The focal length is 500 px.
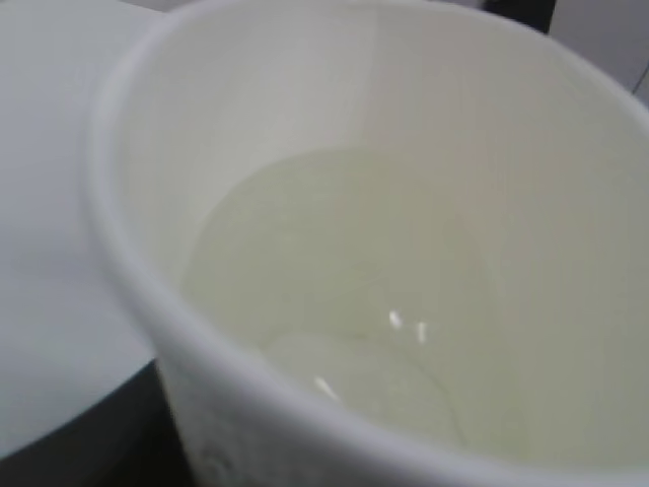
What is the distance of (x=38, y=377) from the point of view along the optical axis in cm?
18.3

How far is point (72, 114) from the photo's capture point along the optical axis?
0.300 metres

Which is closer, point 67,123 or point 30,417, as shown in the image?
point 30,417

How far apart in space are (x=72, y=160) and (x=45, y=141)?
2.4cm

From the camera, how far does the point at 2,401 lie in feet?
0.578

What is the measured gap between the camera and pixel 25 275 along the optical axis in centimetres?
21.3

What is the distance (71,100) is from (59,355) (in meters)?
0.183

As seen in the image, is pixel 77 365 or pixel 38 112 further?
pixel 38 112

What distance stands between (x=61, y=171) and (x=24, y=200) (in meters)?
0.026

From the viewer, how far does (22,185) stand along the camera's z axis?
0.828 feet

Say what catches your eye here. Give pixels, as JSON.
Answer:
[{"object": "cup", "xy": [133, 254]}]

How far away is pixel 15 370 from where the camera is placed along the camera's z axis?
184mm

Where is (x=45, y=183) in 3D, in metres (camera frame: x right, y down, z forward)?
(-0.142, -0.022, 0.255)

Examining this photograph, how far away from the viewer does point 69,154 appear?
27.3 cm

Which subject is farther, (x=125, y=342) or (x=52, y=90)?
(x=52, y=90)

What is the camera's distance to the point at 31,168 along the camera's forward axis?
26.2cm

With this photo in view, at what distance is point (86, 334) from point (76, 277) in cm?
3.1

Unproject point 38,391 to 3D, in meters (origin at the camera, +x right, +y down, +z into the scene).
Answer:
(-0.103, 0.059, 0.180)
